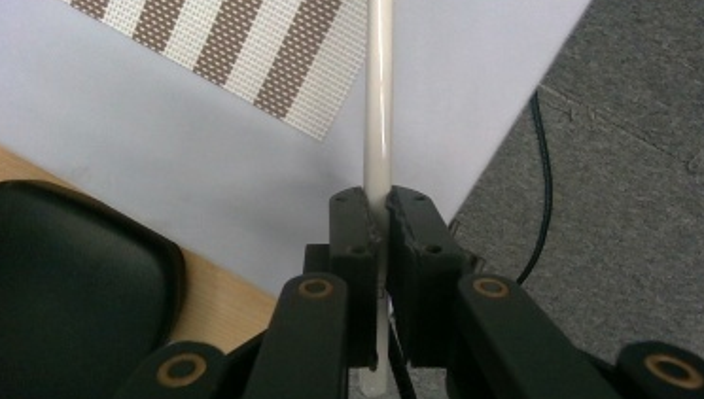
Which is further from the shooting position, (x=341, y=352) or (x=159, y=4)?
(x=159, y=4)

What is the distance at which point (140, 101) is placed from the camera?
0.138m

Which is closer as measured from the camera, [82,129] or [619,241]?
[82,129]

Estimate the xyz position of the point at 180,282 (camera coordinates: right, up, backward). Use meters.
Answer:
(-0.066, -0.032, -0.157)

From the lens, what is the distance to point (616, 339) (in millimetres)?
866

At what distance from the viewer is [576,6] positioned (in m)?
0.129

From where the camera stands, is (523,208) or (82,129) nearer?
(82,129)

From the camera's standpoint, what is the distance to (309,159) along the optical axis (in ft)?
0.463

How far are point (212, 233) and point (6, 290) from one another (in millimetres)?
87

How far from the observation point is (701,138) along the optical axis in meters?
0.767

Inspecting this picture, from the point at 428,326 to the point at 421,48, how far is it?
3.59 inches

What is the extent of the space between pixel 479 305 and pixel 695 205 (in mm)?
965

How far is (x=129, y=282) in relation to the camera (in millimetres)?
153

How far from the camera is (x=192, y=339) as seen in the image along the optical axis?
167 mm

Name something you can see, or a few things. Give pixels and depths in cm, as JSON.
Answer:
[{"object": "chopstick", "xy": [377, 86], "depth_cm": 10.2}, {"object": "striped placemat", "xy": [224, 36], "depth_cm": 13.2}]

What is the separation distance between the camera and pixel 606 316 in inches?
33.67

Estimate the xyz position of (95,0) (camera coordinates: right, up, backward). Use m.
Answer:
(-0.084, 0.065, -0.131)

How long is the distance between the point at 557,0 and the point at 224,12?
0.105 metres
